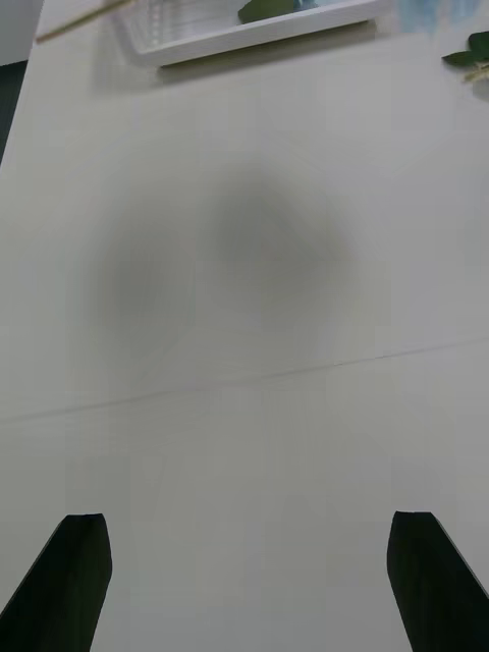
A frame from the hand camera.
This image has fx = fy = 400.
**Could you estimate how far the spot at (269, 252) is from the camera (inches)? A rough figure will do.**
~15 in

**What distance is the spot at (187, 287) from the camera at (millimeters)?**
~375 mm

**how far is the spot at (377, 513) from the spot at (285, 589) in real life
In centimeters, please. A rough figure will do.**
~8 cm

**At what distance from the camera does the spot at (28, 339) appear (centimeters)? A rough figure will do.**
~38 cm

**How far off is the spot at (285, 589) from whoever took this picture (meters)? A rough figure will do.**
~0.25 m

